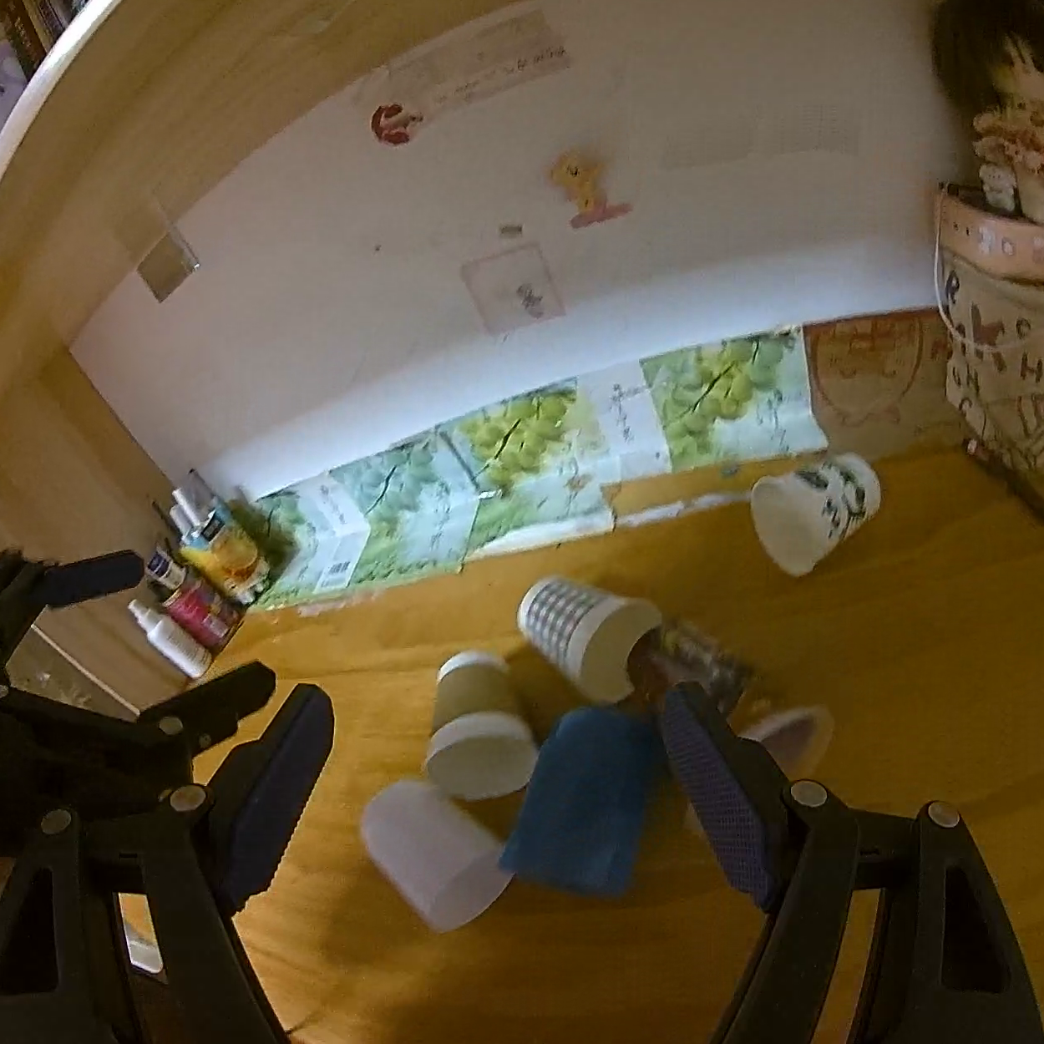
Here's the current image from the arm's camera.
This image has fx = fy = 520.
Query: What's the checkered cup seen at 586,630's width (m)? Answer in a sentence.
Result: Measured across, the checkered cup seen at 586,630 comes to 0.058 metres.
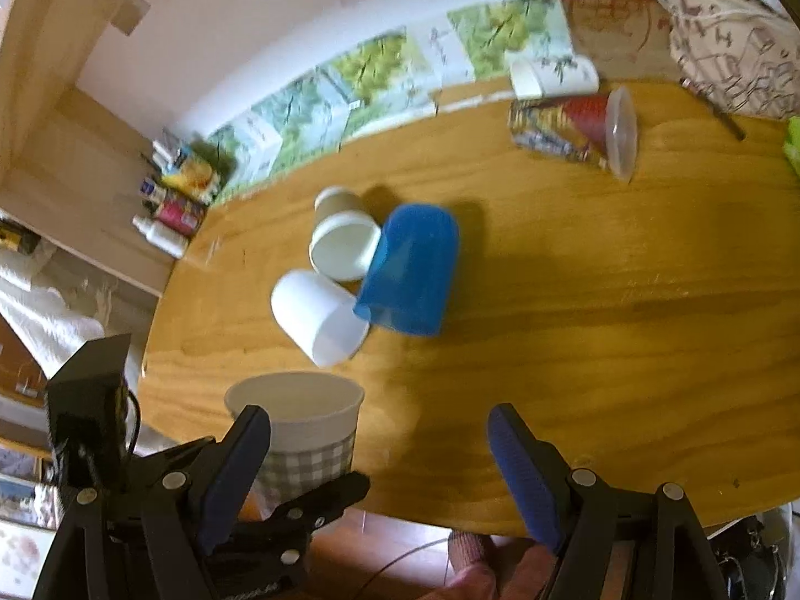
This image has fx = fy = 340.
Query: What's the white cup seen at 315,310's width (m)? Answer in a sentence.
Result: Measured across, the white cup seen at 315,310 comes to 0.060 metres.
